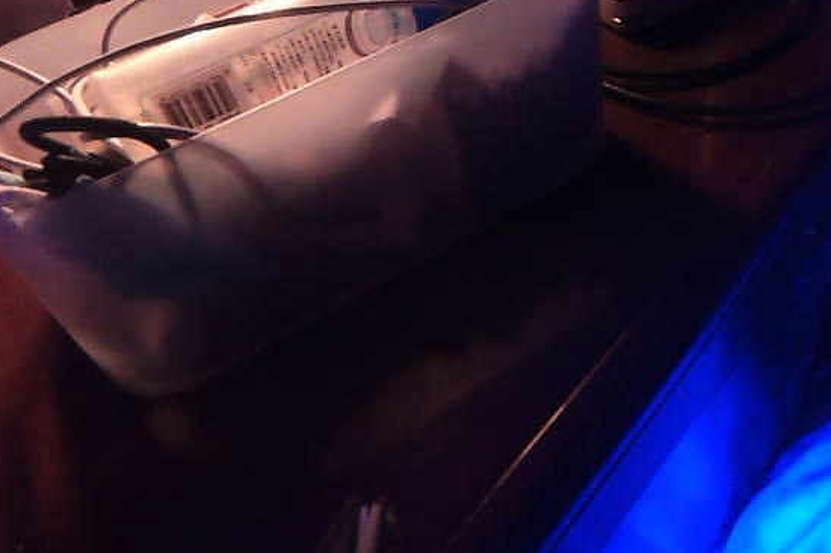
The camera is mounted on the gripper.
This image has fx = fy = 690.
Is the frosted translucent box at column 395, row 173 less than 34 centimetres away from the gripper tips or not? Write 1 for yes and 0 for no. 1
